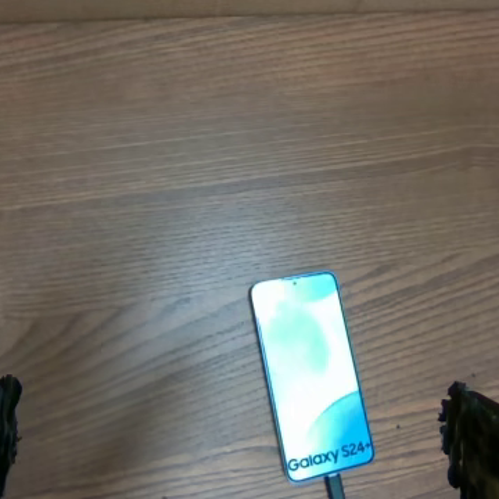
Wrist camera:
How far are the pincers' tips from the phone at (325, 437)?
29.3 centimetres

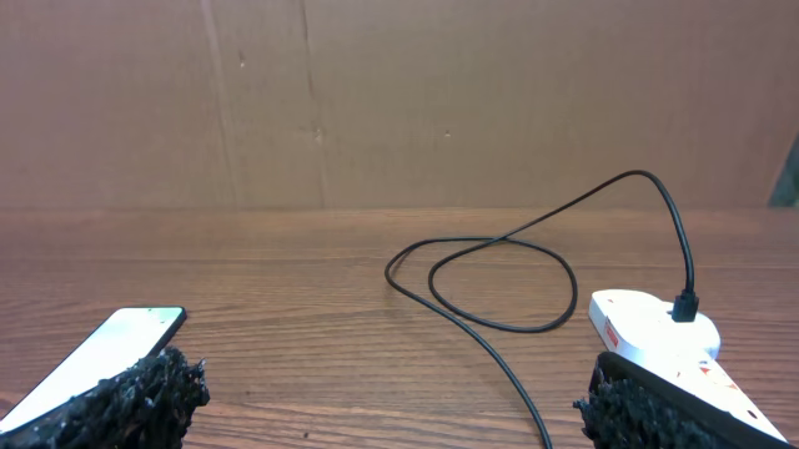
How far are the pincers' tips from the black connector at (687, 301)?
29.3 centimetres

